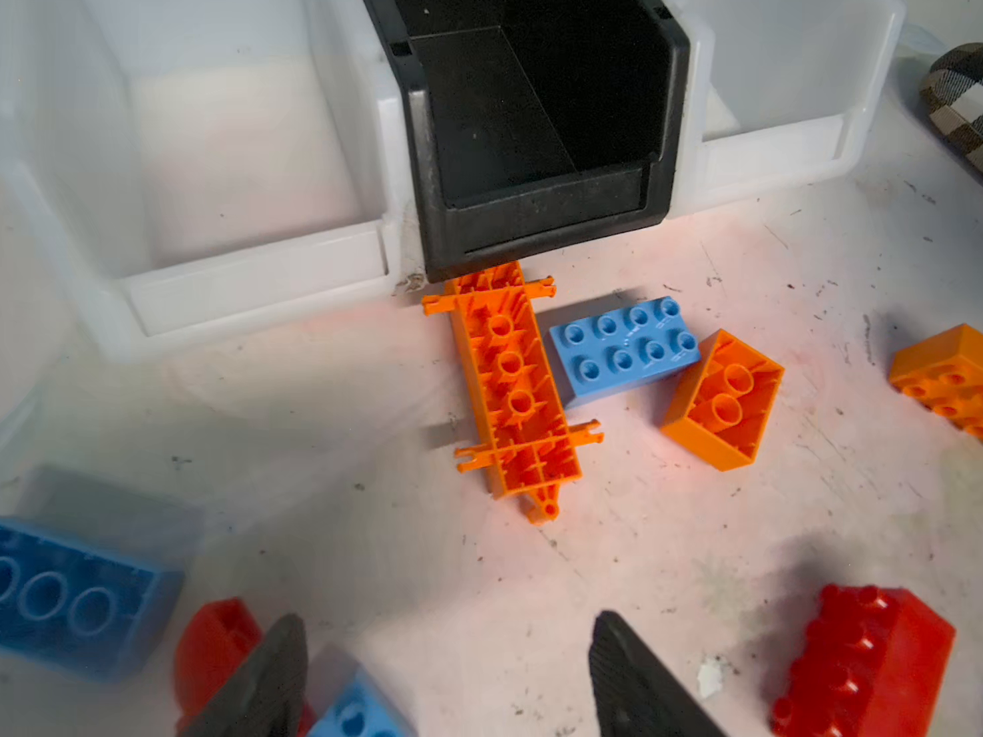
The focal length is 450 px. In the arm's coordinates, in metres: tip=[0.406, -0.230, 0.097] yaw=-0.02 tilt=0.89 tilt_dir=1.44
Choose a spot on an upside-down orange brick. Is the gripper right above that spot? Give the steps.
Upside-down orange brick: at (722, 397)
Going straight down, the gripper lands at: (418, 599)
Error right in the picture ≈ 0.127 m
Error up in the picture ≈ 0.073 m
Picture right, in the arm's axes = (cos(yaw), sin(yaw)) = (cos(-0.02), sin(-0.02)) = (1.000, -0.020)
Picture up, in the arm's axes = (-sin(yaw), cos(yaw)) = (0.020, 1.000)
Move = error right * picture right + error up * picture up = 0.127 * (1.000, -0.020) + 0.073 * (0.020, 1.000) = (0.128, 0.070) m
New position = tip + move = (0.406, -0.230) + (0.128, 0.070) = (0.534, -0.160) m
Distance to move = sqrt(0.128^2 + 0.070^2) = 0.146 m
Lined up (within 0.02 m)? 0.146 >= 0.02, so no
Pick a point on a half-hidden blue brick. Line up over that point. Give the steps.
Half-hidden blue brick: at (353, 712)
Going straight down, the gripper lands at: (418, 599)
Error right in the picture ≈ -0.021 m
Error up in the picture ≈ -0.028 m
Picture right, in the arm's axes = (cos(yaw), sin(yaw)) = (cos(-0.02), sin(-0.02)) = (1.000, -0.020)
Picture up, in the arm's axes = (-sin(yaw), cos(yaw)) = (0.020, 1.000)
Move = error right * picture right + error up * picture up = -0.021 * (1.000, -0.020) + (-0.028) * (0.020, 1.000) = (-0.022, -0.028) m
New position = tip + move = (0.406, -0.230) + (-0.022, -0.028) = (0.384, -0.258) m
Distance to move = sqrt((-0.022)^2 + (-0.028)^2) = 0.036 m
Lined up before moving (within 0.02 m)? 0.036 >= 0.02, so no
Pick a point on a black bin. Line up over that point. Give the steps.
Black bin: at (541, 216)
Going straight down, the gripper lands at: (418, 599)
Error right in the picture ≈ 0.047 m
Error up in the picture ≈ 0.141 m
Picture right, in the arm's axes = (cos(yaw), sin(yaw)) = (cos(-0.02), sin(-0.02)) = (1.000, -0.020)
Picture up, in the arm's axes = (-sin(yaw), cos(yaw)) = (0.020, 1.000)
Move = error right * picture right + error up * picture up = 0.047 * (1.000, -0.020) + 0.141 * (0.020, 1.000) = (0.050, 0.140) m
New position = tip + move = (0.406, -0.230) + (0.050, 0.140) = (0.456, -0.090) m
Distance to move = sqrt(0.050^2 + 0.140^2) = 0.149 m
Lined up before moving (within 0.02 m)? 0.149 >= 0.02, so no
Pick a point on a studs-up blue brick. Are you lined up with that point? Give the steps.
Studs-up blue brick: at (625, 347)
Going straight down, the gripper lands at: (418, 599)
Error right in the picture ≈ 0.087 m
Error up in the picture ≈ 0.094 m
Picture right, in the arm's axes = (cos(yaw), sin(yaw)) = (cos(-0.02), sin(-0.02)) = (1.000, -0.020)
Picture up, in the arm's axes = (-sin(yaw), cos(yaw)) = (0.020, 1.000)
Move = error right * picture right + error up * picture up = 0.087 * (1.000, -0.020) + 0.094 * (0.020, 1.000) = (0.089, 0.092) m
New position = tip + move = (0.406, -0.230) + (0.089, 0.092) = (0.495, -0.138) m
Distance to move = sqrt(0.089^2 + 0.092^2) = 0.128 m
Lined up (within 0.02 m)? 0.128 >= 0.02, so no
